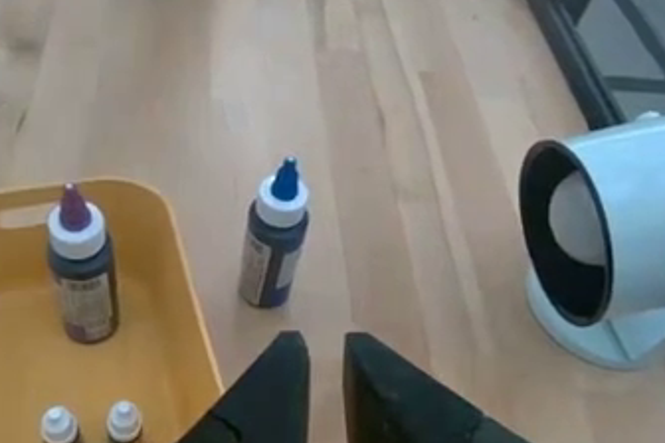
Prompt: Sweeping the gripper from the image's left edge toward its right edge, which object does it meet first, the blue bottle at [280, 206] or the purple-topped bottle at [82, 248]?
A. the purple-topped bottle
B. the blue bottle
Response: A

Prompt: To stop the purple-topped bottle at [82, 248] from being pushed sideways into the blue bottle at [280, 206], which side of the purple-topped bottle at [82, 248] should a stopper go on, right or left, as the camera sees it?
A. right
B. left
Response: A

